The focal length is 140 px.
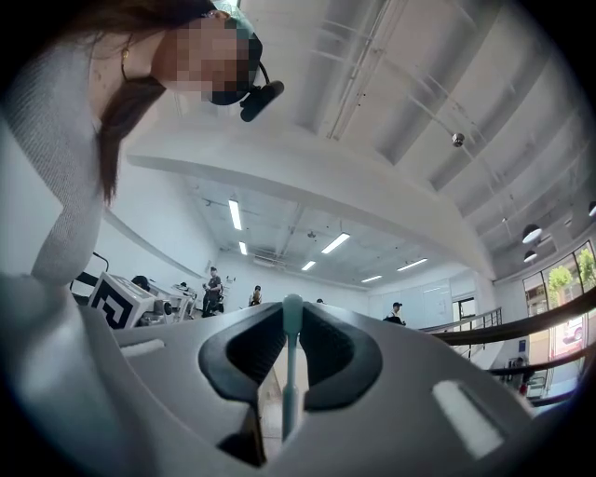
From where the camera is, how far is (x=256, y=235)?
470.3 cm

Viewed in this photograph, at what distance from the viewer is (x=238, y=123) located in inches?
58.10

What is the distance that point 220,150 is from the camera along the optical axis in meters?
1.208

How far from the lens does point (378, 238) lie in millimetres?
3974

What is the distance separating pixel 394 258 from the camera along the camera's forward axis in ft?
15.579

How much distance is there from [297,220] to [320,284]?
3235 millimetres

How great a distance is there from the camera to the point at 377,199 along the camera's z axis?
1454mm

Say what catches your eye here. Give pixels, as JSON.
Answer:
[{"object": "pale green toothbrush", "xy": [290, 364]}]

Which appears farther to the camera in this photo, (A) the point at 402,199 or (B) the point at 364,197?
(A) the point at 402,199

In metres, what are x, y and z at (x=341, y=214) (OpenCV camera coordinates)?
(0.453, -0.218, 1.415)

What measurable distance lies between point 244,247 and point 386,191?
4.517 m

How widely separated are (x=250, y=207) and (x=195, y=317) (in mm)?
4019

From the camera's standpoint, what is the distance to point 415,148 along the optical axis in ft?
5.576

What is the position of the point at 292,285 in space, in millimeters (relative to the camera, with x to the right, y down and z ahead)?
(-193, 2000, 5452)

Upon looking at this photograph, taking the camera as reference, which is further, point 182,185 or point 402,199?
point 182,185

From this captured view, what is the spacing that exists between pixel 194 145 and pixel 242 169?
0.722 metres

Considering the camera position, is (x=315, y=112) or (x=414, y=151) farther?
(x=414, y=151)

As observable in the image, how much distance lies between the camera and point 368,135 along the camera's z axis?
1.747 metres
